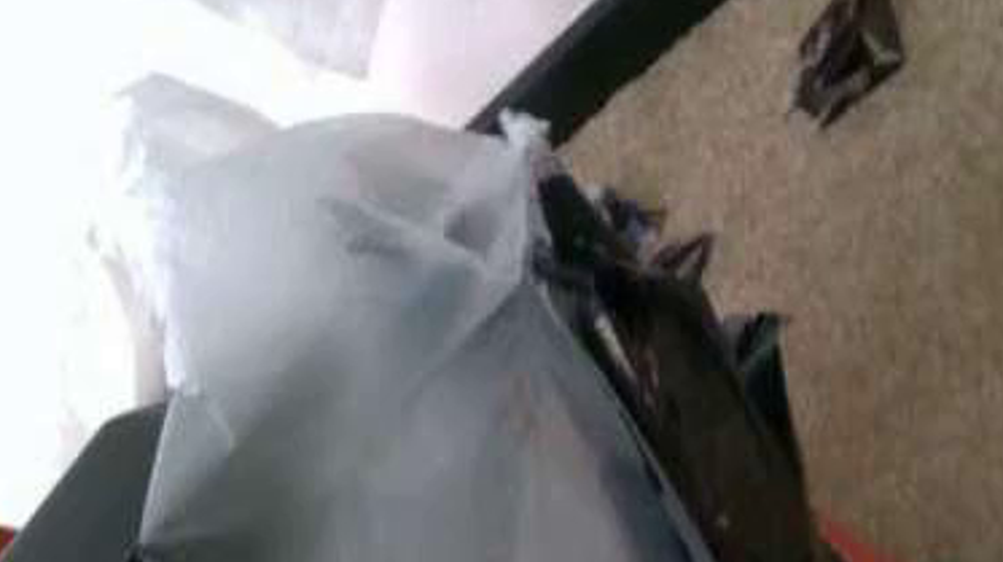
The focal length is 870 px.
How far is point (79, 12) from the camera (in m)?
0.433
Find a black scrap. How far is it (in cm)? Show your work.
Position in the image: (851, 52)
Edge pixels: (816, 24), (886, 78)
Size in the image = sqrt((886 - 816)**2 + (78 - 24)**2) = 88 px
Real size ~ 4.4 cm
Distance = focal length * real size / size in the image = 870 * 4.4 / 88 = 43.5 cm
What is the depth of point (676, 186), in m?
0.481
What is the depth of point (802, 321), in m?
0.413
